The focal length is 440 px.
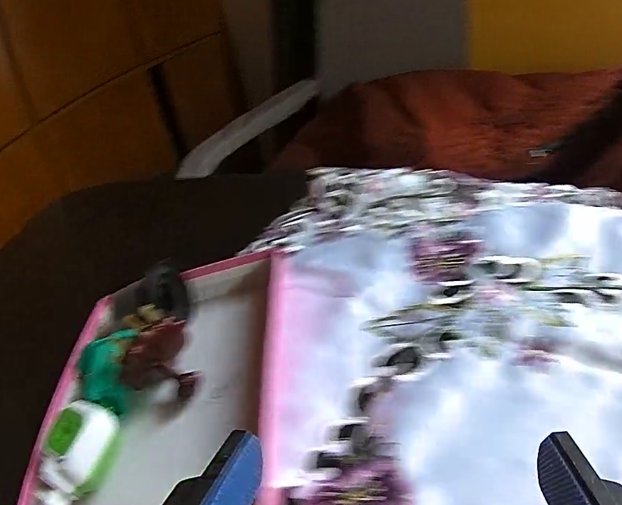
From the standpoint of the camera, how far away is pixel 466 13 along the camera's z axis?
780mm

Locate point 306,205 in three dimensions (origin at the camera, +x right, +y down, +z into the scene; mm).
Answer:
(-6, -51, 470)

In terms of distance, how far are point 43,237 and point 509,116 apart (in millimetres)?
828

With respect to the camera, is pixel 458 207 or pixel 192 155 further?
pixel 192 155

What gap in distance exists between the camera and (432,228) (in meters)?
0.39

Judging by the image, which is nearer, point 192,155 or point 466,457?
point 466,457

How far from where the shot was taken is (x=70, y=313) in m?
0.45

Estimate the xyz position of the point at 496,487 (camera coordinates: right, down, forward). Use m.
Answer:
(0.092, 0.120, 0.185)

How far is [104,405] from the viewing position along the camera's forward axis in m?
0.28

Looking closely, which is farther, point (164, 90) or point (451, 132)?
point (164, 90)

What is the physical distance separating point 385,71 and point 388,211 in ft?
2.13

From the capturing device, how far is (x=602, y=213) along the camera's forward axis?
13.78 inches

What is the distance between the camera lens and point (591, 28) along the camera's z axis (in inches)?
25.34

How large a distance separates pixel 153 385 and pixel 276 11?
111.2cm

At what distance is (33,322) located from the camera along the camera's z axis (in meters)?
0.47

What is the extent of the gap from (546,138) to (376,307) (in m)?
0.42

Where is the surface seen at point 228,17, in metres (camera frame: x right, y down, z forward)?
(-0.328, -0.840, 1.388)

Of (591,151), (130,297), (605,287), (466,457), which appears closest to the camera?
(466,457)

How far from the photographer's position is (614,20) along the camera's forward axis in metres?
0.61

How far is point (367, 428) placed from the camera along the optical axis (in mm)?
239

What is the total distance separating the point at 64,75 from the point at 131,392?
1.00 metres

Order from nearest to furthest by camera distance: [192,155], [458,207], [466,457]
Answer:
[466,457] < [458,207] < [192,155]

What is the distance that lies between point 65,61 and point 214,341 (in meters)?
1.02
